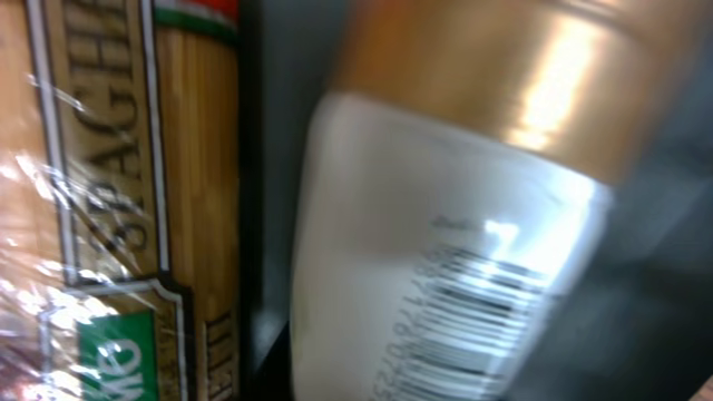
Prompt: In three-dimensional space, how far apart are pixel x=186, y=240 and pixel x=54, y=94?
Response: ~1.4 inches

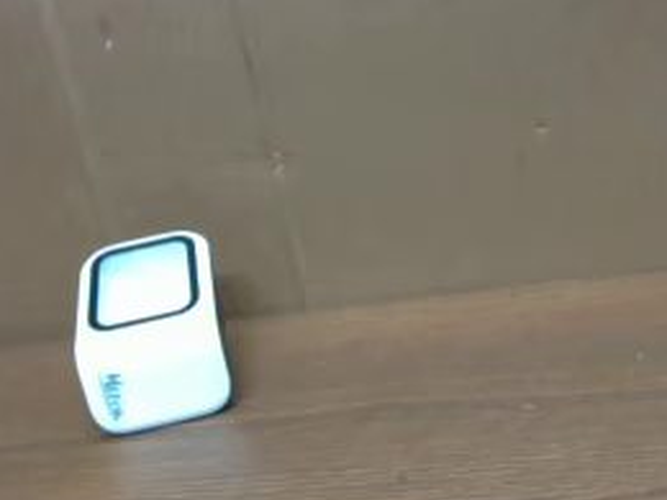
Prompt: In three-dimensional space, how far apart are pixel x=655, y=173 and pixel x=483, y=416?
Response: ~9.4 inches

